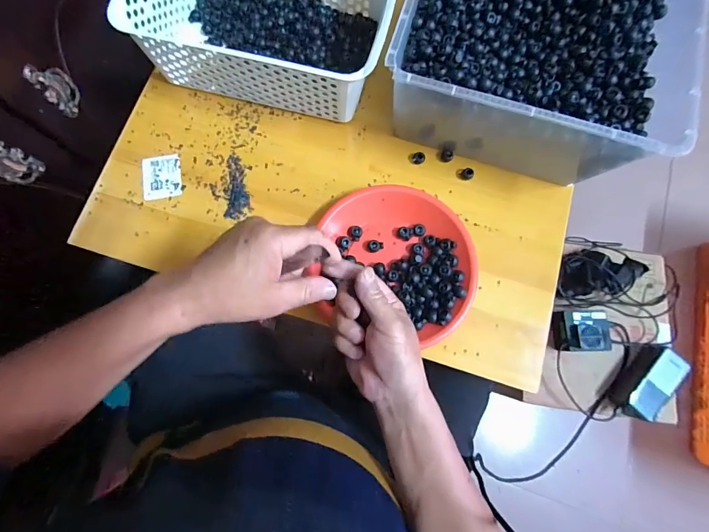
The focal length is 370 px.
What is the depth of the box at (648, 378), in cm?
65.9
